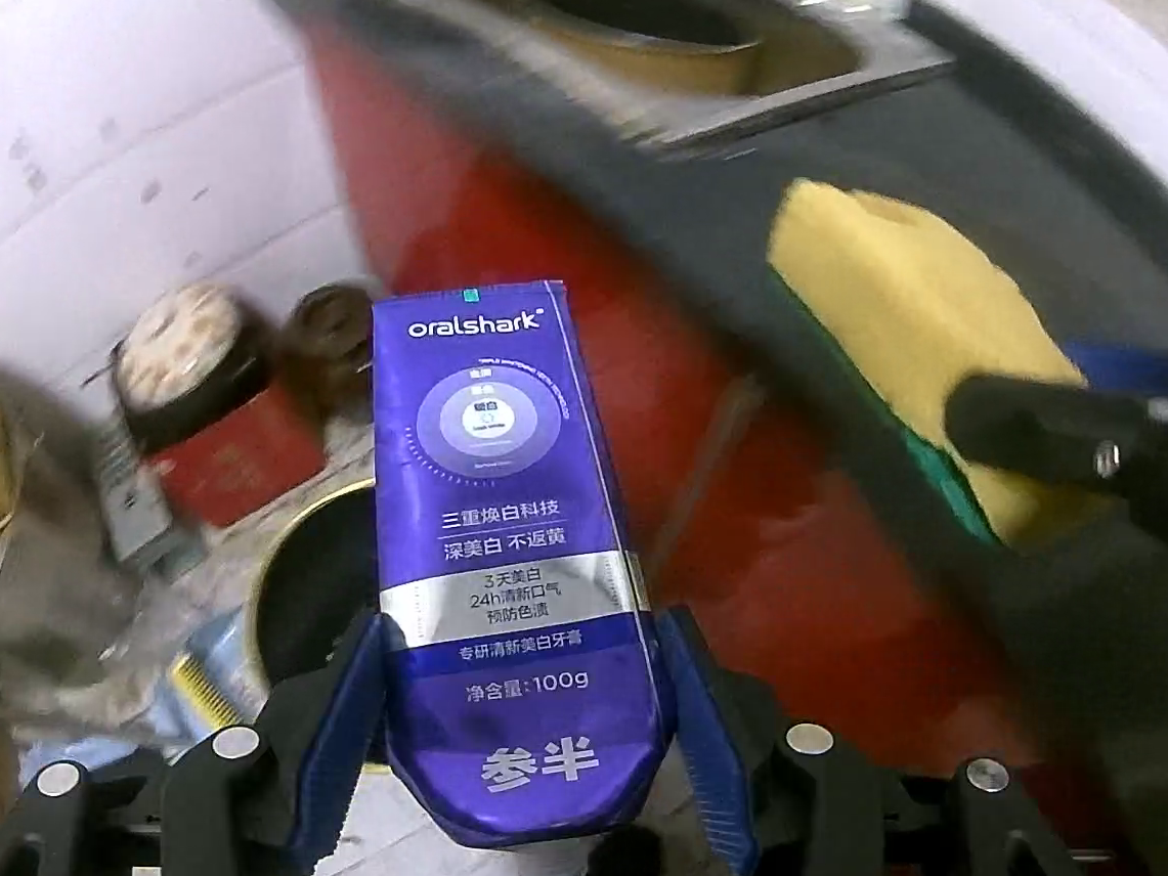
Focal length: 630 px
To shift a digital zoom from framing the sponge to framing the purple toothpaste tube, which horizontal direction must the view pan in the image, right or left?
left
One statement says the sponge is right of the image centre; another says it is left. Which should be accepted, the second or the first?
the first
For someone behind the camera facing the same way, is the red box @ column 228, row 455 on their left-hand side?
yes
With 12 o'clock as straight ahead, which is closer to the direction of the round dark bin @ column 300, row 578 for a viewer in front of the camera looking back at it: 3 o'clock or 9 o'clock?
3 o'clock
